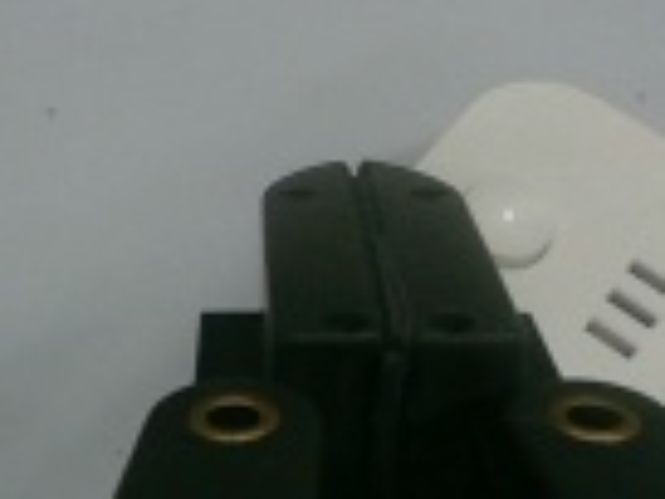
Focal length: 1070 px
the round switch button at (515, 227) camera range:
164 mm
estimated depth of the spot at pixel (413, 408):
85 mm
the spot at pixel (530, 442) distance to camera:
77 mm
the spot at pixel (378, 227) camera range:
105 mm
